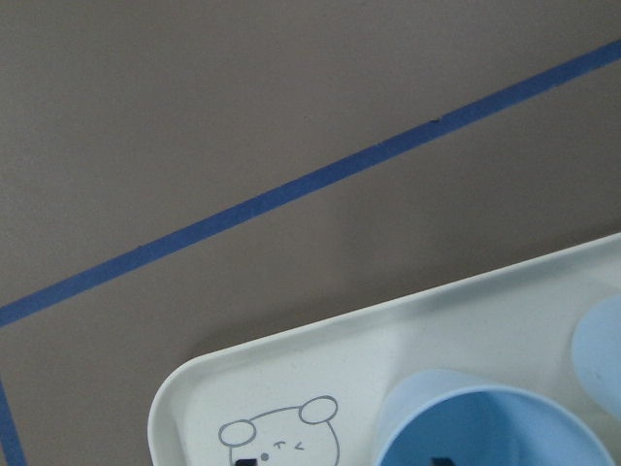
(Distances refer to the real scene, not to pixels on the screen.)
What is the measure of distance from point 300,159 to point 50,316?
0.505 feet

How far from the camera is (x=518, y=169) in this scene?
229 mm

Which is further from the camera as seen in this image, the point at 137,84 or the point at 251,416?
the point at 137,84

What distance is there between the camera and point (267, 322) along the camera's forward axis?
22.8 centimetres

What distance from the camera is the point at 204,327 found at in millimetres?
229

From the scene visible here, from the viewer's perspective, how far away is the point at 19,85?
0.251 meters

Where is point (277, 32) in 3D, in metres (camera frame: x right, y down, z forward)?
(-0.018, -0.111, 0.245)

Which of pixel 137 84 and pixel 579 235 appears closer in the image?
pixel 579 235

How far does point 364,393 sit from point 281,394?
0.132ft

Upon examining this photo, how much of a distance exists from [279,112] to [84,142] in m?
0.107

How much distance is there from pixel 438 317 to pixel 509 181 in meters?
0.078

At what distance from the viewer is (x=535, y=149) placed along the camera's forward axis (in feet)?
0.752

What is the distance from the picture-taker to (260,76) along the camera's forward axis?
243 mm

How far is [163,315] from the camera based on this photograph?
23.1cm

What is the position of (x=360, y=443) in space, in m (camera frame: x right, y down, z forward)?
(0.024, 0.100, 0.217)

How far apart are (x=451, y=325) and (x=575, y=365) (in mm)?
61

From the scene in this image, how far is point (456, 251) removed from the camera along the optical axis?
0.742 feet

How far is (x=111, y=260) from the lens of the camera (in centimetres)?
23.6

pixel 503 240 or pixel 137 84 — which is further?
pixel 137 84

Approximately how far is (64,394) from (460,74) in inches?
10.36

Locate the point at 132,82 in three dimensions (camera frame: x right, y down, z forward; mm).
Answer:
(-98, -84, 247)
